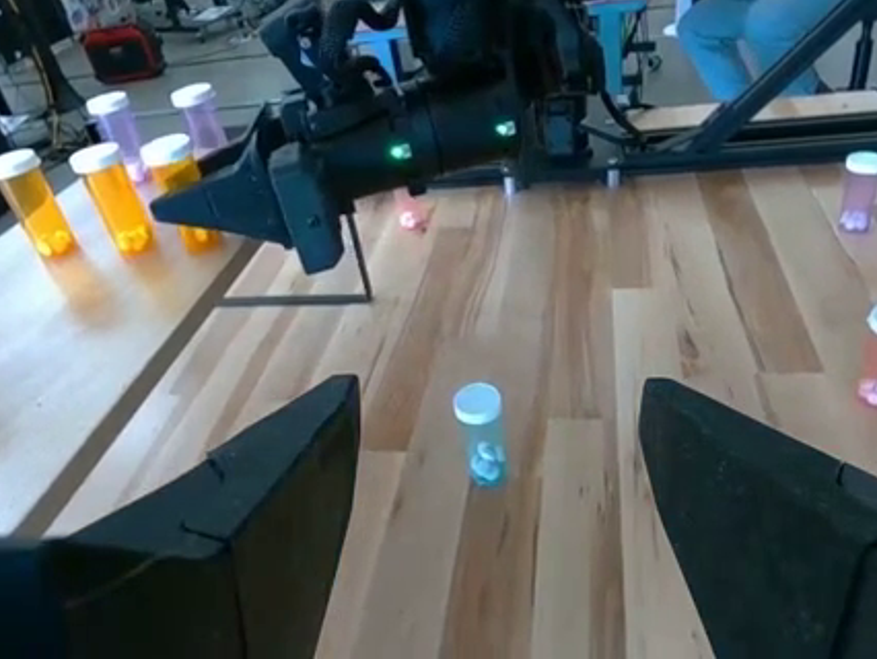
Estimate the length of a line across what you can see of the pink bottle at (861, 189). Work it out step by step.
True span: about 6.5 cm
Edge pixels: (858, 230), (865, 152)
Span in the image = sqrt((865 - 858)^2 + (230 - 152)^2) = 78 px
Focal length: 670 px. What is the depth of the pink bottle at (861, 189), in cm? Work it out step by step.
Distance from the camera = focal length * true span / span in the image = 670 * 6.5 / 78 = 55.8 cm
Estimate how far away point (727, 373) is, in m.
0.443
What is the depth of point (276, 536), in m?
0.067
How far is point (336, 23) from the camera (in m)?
0.311
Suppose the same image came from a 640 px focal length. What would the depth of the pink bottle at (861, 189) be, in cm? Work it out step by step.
Distance from the camera = focal length * true span / span in the image = 640 * 6.5 / 78 = 53.3 cm
